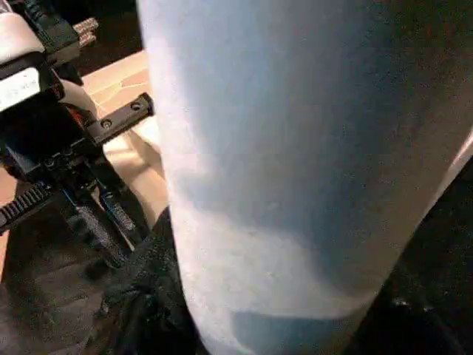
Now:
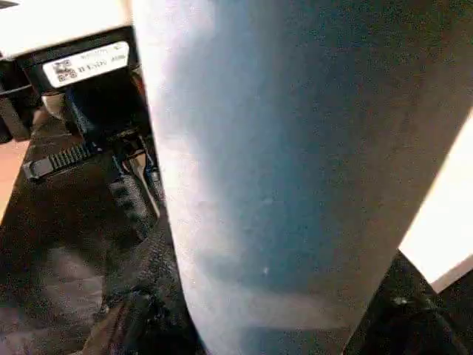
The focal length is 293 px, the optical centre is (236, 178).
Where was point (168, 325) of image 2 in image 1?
on the gripper
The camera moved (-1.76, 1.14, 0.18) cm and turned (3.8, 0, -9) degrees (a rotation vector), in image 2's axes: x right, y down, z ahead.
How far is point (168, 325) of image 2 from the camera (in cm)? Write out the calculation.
In image 1: it moves with the camera, so can't triangulate
Depth by eye ≈ 7.3 cm
